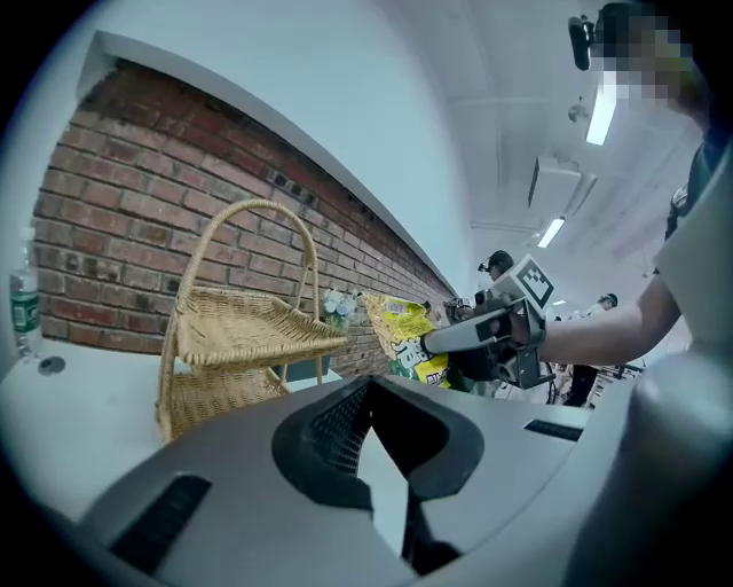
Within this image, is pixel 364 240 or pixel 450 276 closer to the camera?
pixel 364 240

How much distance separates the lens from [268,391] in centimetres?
29.4

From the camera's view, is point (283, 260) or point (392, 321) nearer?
point (392, 321)

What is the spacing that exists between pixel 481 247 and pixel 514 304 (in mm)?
4342

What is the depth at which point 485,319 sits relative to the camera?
172mm

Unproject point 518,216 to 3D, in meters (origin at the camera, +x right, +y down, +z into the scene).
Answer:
(2.765, -1.402, 2.436)

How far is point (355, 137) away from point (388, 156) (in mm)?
233

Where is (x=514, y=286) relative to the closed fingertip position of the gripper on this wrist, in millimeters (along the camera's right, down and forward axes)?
(164, -61, 57)

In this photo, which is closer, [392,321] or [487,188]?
[392,321]

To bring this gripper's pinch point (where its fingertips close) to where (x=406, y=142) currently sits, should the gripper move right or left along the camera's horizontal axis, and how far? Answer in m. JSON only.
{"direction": "right", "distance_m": 0.205}

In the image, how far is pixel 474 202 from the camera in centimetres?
264.5

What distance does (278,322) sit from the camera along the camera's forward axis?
0.246m

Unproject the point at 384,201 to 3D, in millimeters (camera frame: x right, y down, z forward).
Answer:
(76, -419, 741)

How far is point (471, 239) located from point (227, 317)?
390.0 centimetres

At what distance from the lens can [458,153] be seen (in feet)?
5.338

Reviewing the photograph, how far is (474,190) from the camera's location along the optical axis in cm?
238.4

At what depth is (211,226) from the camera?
0.118m

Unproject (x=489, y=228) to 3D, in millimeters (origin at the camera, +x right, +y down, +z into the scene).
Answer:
(2343, -1224, 2823)

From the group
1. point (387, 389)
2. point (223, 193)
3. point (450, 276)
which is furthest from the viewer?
point (450, 276)

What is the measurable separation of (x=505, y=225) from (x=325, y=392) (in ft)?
12.764

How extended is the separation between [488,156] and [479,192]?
0.778 meters

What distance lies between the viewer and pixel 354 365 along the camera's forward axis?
1074 mm

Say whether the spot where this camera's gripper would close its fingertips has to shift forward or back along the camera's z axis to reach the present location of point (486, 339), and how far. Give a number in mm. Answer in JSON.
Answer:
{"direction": "forward", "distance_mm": 57}

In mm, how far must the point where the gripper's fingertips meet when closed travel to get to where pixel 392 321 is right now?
89

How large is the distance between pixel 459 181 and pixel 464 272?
68.58 inches

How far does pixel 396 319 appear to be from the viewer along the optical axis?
20.1 cm

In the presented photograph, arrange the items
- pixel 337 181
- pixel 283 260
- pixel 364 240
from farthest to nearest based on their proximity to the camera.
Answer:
pixel 364 240, pixel 337 181, pixel 283 260
